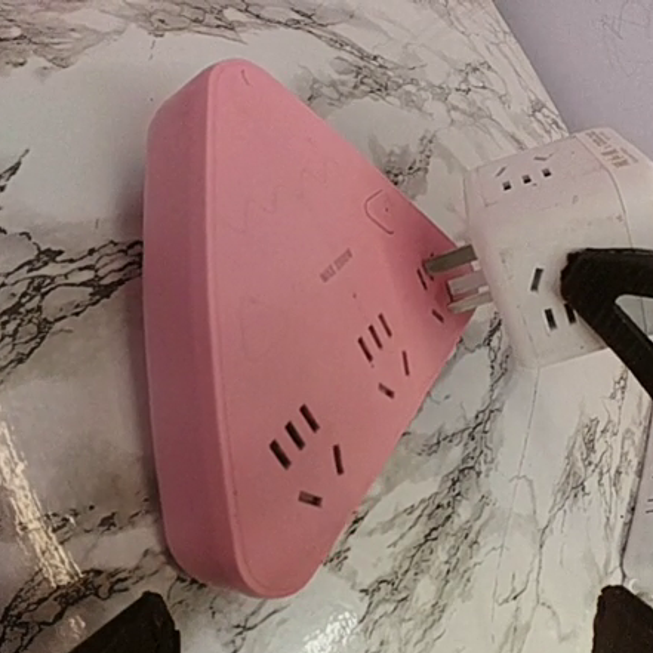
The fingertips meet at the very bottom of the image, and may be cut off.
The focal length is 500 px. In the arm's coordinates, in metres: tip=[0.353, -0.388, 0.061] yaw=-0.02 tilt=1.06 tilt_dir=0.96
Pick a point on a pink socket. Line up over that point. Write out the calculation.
Pink socket: at (282, 311)
Spot straight below the gripper: (252, 604)
Offset right in the image ~ -0.019 m (measured parallel to the ground, though from here the point appears right of the landing spot)
Offset up in the image ~ 0.070 m
Image right, in the arm's axes = (cos(yaw), sin(yaw)) = (cos(-0.02), sin(-0.02)) = (1.000, -0.020)
Image up, in the arm's axes = (-sin(yaw), cos(yaw)) = (0.020, 1.000)
Move = offset right * image right + offset up * image up = -0.019 * (1.000, -0.020) + 0.070 * (0.020, 1.000) = (-0.018, 0.070) m
Goal = tip + move = (0.353, -0.388) + (-0.018, 0.070) = (0.335, -0.318) m
Length of the move = sqrt((-0.018)**2 + 0.070**2) = 0.072 m
Lined up before moving (within 0.02 m)? 0.072 >= 0.02, so no
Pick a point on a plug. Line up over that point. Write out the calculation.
Plug: at (570, 243)
Spot straight below the gripper: (252, 604)
Offset right in the image ~ 0.037 m
Offset up in the image ~ 0.092 m
Image right, in the arm's axes = (cos(yaw), sin(yaw)) = (cos(-0.02), sin(-0.02)) = (1.000, -0.020)
Image up, in the arm's axes = (-sin(yaw), cos(yaw)) = (0.020, 1.000)
Move = offset right * image right + offset up * image up = 0.037 * (1.000, -0.020) + 0.092 * (0.020, 1.000) = (0.039, 0.091) m
Goal = tip + move = (0.353, -0.388) + (0.039, 0.091) = (0.392, -0.297) m
Length of the move = sqrt(0.039**2 + 0.091**2) = 0.099 m
Lined up before moving (within 0.02 m)? 0.099 >= 0.02, so no
